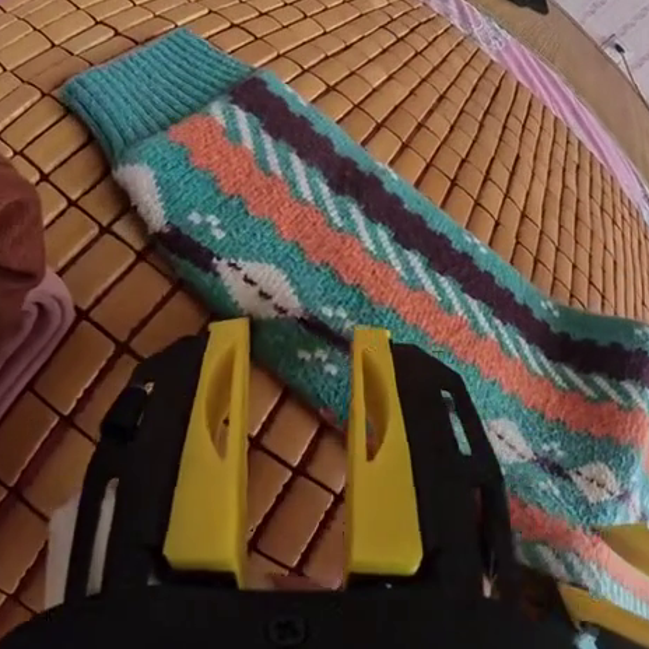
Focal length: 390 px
Please tell me the depth of the spot at pixel column 411, row 637 as seen from the camera. Reply in plain English. -> 0.045 meters, roughly.
depth of the spot at pixel column 357, row 630
Reply in plain English. -> Estimated at 0.046 meters.
Say how far the spot at pixel column 172, row 624 is from the spot at pixel column 411, row 637. Reply in plain English. -> Straight line: 0.034 meters.
Checking: how far is the spot at pixel column 172, row 624 from my camera right now? Reply in plain English. -> It's 0.044 meters away.
How much distance separates the camera from the spot at pixel column 414, row 604? Reply in plain English. -> Looks like 0.050 meters.
